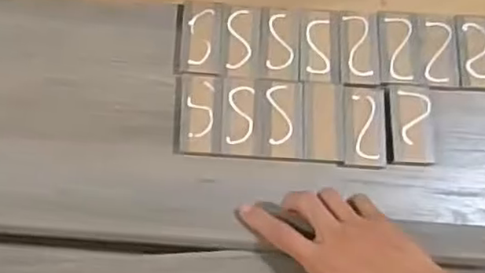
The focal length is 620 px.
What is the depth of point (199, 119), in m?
0.615
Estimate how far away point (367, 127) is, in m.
0.615
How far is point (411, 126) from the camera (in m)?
0.612
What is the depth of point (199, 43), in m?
0.638
